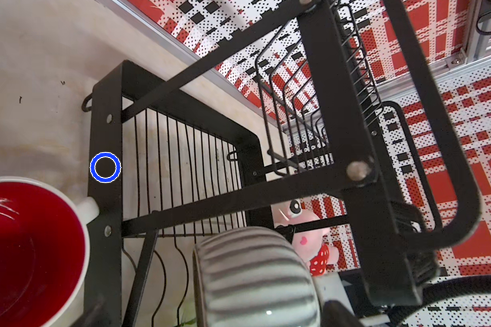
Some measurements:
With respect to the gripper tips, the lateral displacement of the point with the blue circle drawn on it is 3.7 inches to the left.
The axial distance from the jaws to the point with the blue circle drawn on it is 5.7 inches.
